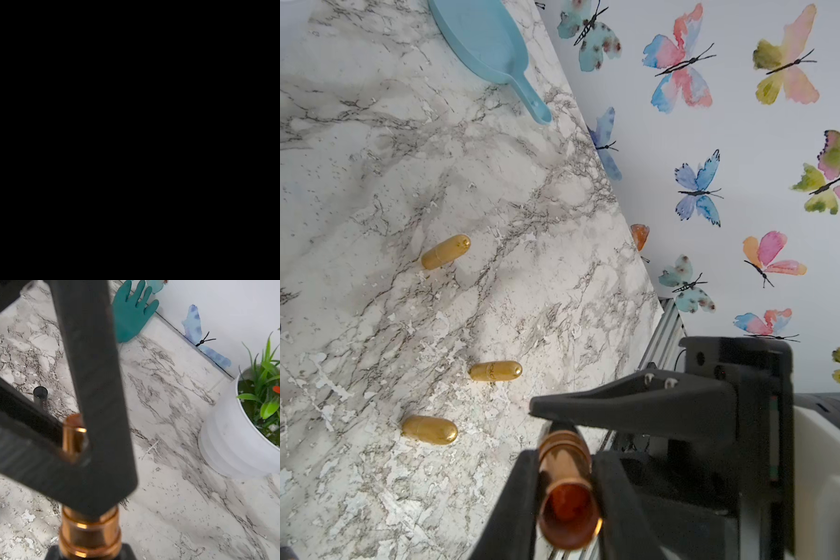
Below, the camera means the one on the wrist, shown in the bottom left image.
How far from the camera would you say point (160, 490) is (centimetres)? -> Somewhere near 34.7 cm.
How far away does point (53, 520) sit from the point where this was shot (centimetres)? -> Point (53, 520) sits about 27.2 cm away.
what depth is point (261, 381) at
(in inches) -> Looks like 12.2 in.
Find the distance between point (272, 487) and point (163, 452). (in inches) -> roughly 6.9 in
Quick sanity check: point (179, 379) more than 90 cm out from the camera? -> no
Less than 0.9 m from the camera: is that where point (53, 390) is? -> yes
